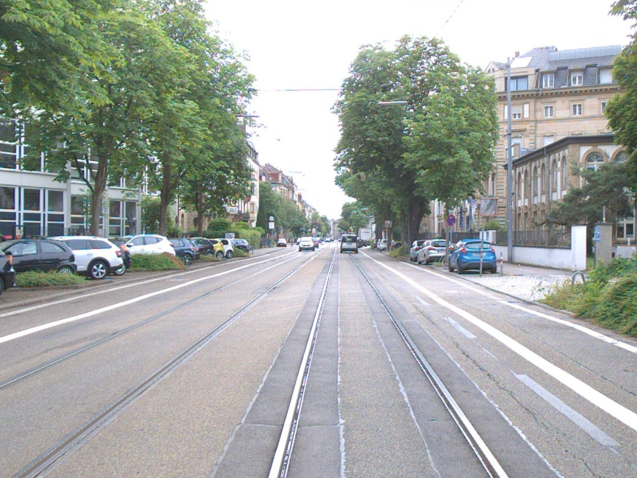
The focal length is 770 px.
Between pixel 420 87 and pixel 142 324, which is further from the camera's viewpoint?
pixel 420 87

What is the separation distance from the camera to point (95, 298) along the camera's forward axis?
19544 millimetres

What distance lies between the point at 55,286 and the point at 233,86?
27463 mm

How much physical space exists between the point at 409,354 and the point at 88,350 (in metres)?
4.39

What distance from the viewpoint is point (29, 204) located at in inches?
1987

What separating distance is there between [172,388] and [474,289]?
16887 mm

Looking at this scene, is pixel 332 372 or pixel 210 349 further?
pixel 210 349

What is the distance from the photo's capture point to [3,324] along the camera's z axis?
14116 millimetres

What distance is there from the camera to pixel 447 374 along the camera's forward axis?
8.59m

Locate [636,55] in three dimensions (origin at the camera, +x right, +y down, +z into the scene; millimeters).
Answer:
(4891, -2692, 11566)

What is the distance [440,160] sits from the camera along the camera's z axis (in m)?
40.5

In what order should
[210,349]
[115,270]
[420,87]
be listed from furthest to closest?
[420,87] > [115,270] > [210,349]

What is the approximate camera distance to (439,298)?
19.6 metres

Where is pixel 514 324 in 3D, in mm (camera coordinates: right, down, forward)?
(3516, 1465, 13649)

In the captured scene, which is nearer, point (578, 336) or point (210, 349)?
point (210, 349)

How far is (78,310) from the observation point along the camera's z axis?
54.6 ft

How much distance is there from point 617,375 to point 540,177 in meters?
53.8

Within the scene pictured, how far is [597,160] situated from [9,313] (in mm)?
44030

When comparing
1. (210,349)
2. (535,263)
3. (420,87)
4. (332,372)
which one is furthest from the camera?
(420,87)

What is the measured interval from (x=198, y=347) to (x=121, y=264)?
19098 mm

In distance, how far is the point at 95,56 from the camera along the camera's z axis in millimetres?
20898

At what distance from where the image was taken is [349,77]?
187ft

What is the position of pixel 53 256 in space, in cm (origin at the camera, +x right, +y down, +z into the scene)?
(-843, 53, 2514)
